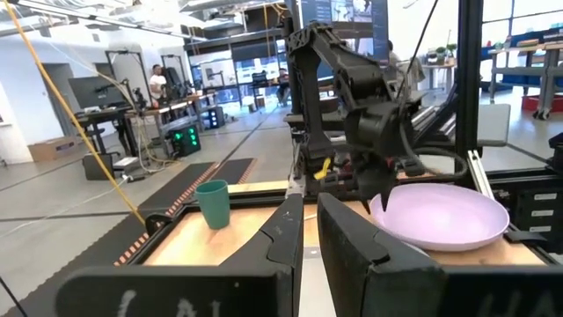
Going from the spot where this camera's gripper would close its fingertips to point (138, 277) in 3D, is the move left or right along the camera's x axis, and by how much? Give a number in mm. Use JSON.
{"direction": "left", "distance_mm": 28}

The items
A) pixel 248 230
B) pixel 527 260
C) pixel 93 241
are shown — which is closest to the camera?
pixel 527 260

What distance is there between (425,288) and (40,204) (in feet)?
15.907

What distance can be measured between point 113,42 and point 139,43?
1.537ft

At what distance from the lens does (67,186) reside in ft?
14.031

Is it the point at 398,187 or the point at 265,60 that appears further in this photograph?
the point at 265,60

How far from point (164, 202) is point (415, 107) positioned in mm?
2810

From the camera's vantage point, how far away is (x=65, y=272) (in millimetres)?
2135

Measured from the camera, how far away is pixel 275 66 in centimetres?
613.3

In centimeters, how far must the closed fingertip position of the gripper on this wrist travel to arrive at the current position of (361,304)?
5.0

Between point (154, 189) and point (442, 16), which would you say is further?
point (442, 16)

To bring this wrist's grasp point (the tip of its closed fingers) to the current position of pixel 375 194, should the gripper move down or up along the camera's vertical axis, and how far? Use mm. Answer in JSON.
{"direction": "down", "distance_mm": 35}

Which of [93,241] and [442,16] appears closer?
[93,241]

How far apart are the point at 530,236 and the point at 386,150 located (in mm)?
336

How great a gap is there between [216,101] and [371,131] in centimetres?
615.8

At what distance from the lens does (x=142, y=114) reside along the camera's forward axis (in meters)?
4.747

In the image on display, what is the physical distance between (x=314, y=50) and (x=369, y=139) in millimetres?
307

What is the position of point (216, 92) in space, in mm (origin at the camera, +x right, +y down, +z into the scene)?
(-1430, -1488, 6092)

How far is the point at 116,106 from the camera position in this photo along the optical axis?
15.031 ft

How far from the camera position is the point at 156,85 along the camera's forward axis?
16.813 feet

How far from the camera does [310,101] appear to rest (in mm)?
690

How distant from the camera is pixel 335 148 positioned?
72.2 centimetres

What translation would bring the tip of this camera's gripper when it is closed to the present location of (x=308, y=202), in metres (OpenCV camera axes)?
(0.056, 0.089, 0.656)

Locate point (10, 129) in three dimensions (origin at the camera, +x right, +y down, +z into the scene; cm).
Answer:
(-505.6, -58.8, 522.8)

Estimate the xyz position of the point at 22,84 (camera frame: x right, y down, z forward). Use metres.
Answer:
(-4.852, -1.439, 5.236)

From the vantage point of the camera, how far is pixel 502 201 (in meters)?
0.706

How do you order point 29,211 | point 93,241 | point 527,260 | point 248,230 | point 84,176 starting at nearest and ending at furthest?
1. point 527,260
2. point 248,230
3. point 93,241
4. point 29,211
5. point 84,176
